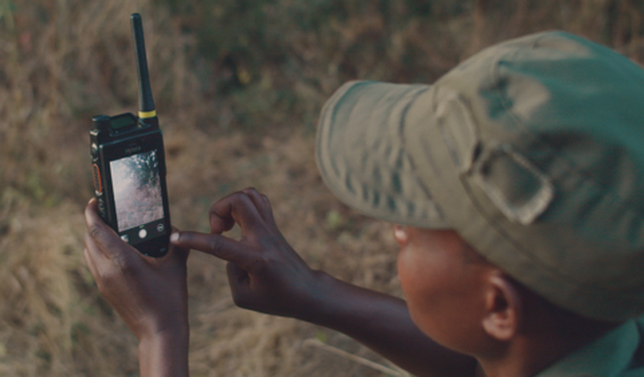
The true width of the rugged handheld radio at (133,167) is 6.4 centimetres.
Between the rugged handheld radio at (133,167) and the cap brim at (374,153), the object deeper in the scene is the rugged handheld radio.
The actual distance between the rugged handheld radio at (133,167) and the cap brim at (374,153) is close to 26.9 centimetres.
